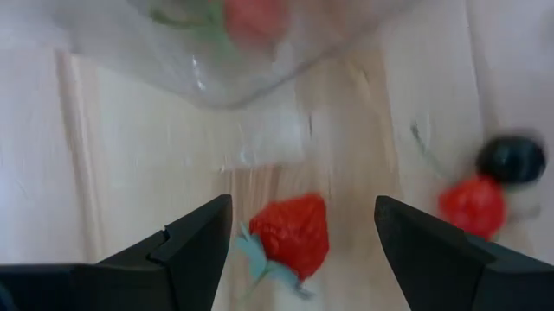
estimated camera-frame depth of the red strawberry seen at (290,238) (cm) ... 10.8
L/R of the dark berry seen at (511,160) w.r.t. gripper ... right
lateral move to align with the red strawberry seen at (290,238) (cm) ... 0.6 to the left
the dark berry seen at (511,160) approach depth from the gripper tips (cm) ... 1.1
